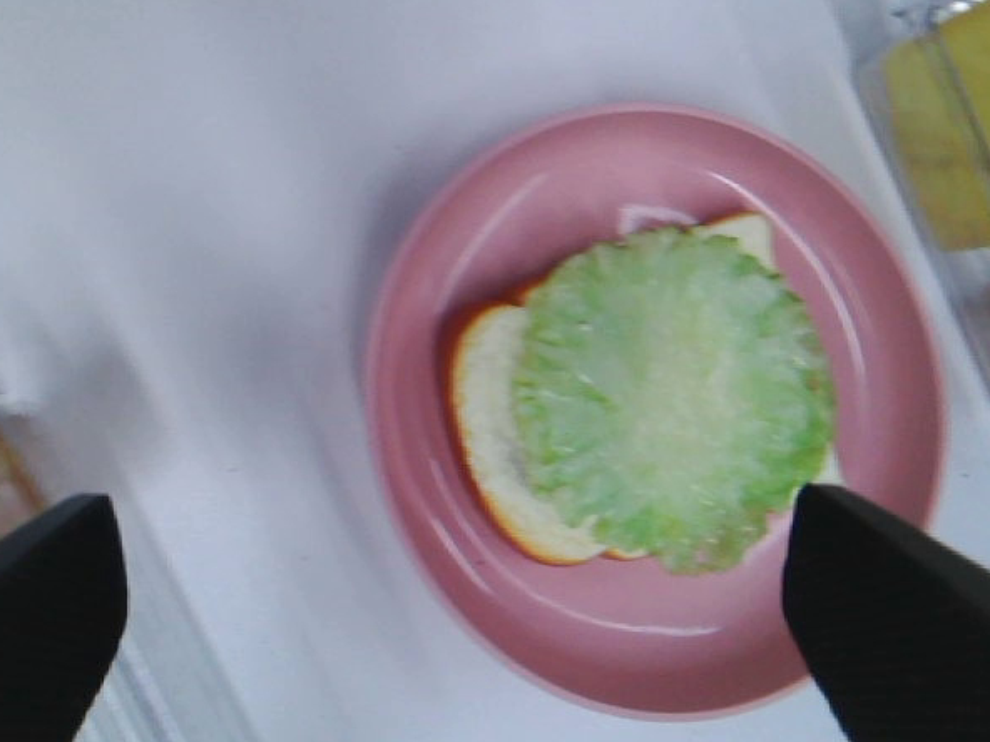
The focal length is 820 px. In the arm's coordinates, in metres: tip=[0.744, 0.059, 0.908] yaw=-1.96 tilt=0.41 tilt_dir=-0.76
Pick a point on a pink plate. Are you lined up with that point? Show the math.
Pink plate: pixel (634, 639)
Spot straight below the gripper: (371, 432)
Error right in the picture ≈ 0.098 m
Error up in the picture ≈ -0.076 m
Picture right, in the arm's axes = (cos(yaw), sin(yaw)) = (cos(-1.96), sin(-1.96)) = (-0.379, -0.925)
Picture up, in the arm's axes = (-sin(yaw), cos(yaw)) = (0.925, -0.379)
Move = error right × picture right + error up × picture up = 0.098 × (-0.379, -0.925) + (-0.076) × (0.925, -0.379) = (-0.107, -0.062) m
New position = tip + move = (0.744, 0.059) + (-0.107, -0.062) = (0.637, -0.003) m
Length of the move = √((-0.107)² + (-0.062)²) = 0.124 m
Lined up (within 0.02 m)? 0.124 ≥ 0.02, so no
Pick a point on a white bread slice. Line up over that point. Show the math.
White bread slice: pixel (489, 341)
Spot straight below the gripper: (371, 432)
Error right in the picture ≈ 0.039 m
Error up in the picture ≈ 0.030 m
Picture right, in the arm's axes = (cos(yaw), sin(yaw)) = (cos(-1.96), sin(-1.96)) = (-0.379, -0.925)
Picture up, in the arm's axes = (-sin(yaw), cos(yaw)) = (0.925, -0.379)
Move = error right × picture right + error up × picture up = 0.039 × (-0.379, -0.925) + 0.030 × (0.925, -0.379) = (0.013, -0.047) m
New position = tip + move = (0.744, 0.059) + (0.013, -0.047) = (0.757, 0.012) m
Length of the move = √(0.013² + (-0.047)²) = 0.049 m
Lined up before the move (within 0.02 m)? 0.049 ≥ 0.02, so no
